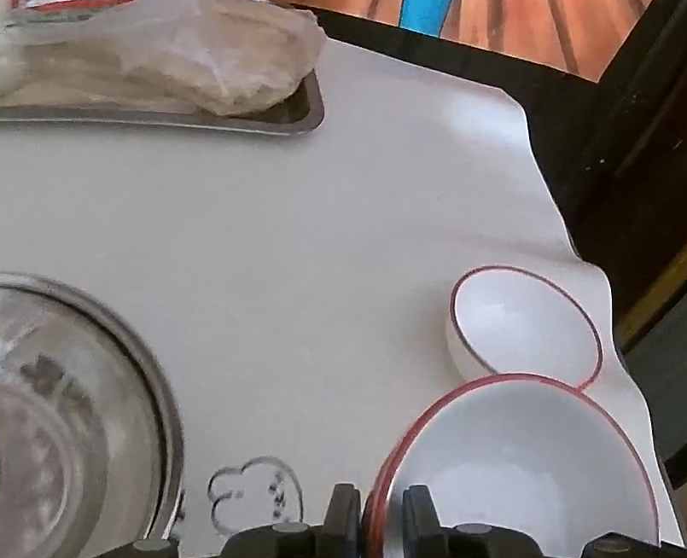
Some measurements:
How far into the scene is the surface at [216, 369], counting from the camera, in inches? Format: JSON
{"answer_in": 11.7}
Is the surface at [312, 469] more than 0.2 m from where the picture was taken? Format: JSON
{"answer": true}
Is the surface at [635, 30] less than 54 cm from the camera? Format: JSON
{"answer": false}
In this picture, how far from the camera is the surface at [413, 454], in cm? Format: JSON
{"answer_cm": 15.8}
